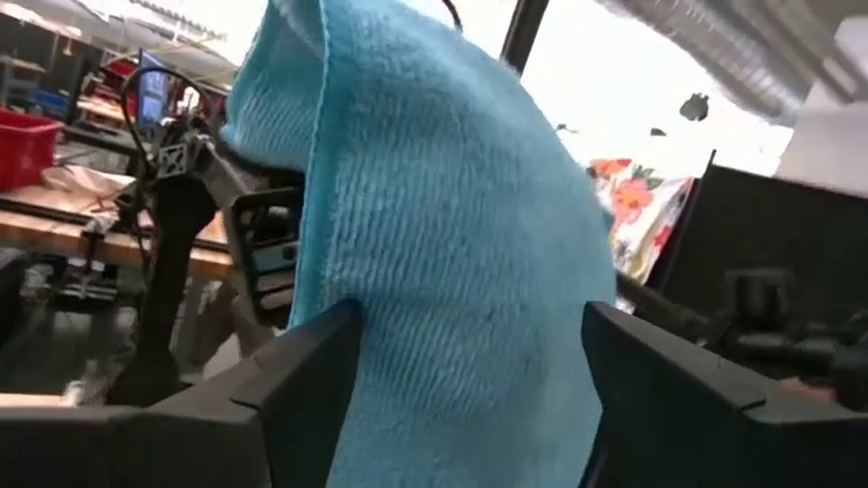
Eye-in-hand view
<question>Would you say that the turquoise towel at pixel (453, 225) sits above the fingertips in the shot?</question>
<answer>yes</answer>
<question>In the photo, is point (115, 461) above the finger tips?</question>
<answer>no</answer>
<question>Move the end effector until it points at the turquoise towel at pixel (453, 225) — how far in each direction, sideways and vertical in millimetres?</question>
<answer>left by 6, up by 22</answer>
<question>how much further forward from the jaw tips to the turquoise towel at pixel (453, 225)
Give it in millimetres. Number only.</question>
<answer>13</answer>
